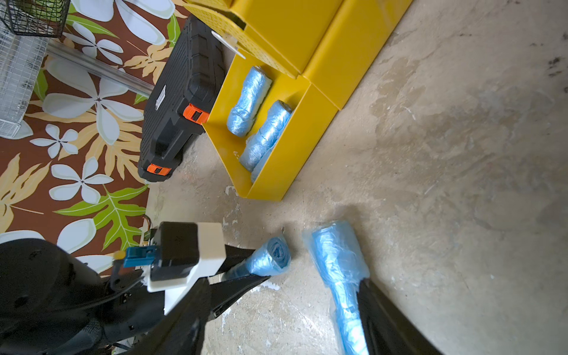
* **the black case seen at (190, 82) distance from viewpoint:** 0.388 m
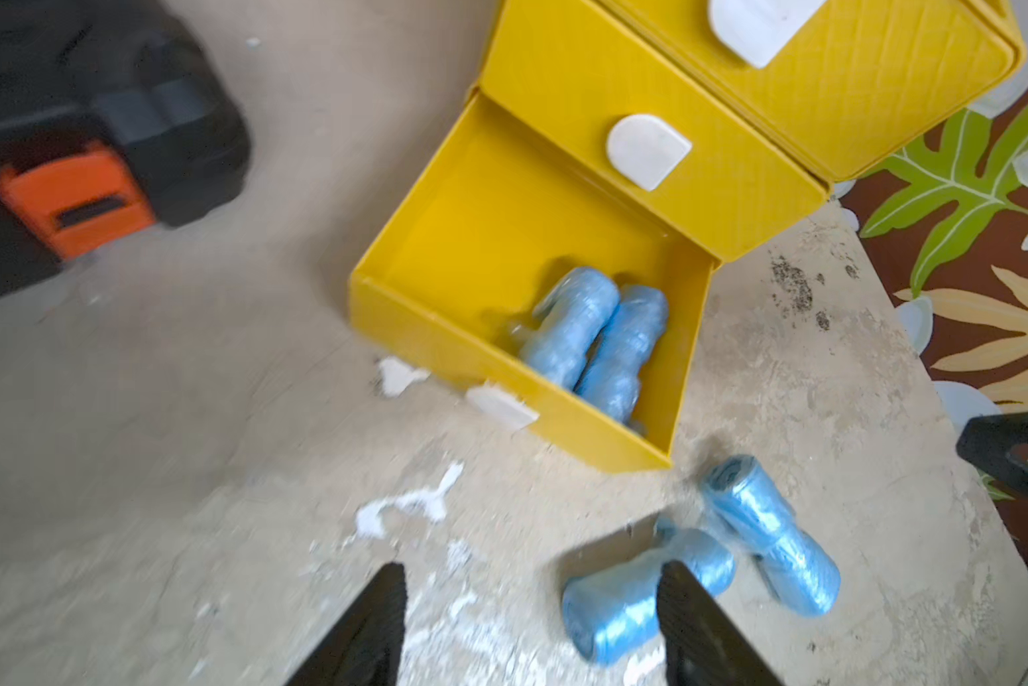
* **the black case seen at (50, 56) distance from viewpoint:** 0.167 m
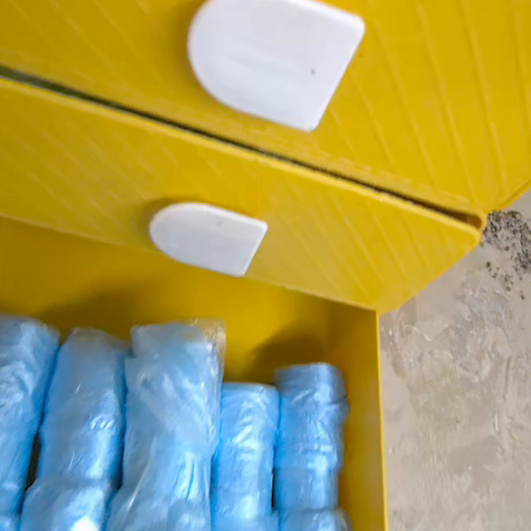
* **the pale blue roll seen at (81, 430) distance from viewpoint:** 0.225 m
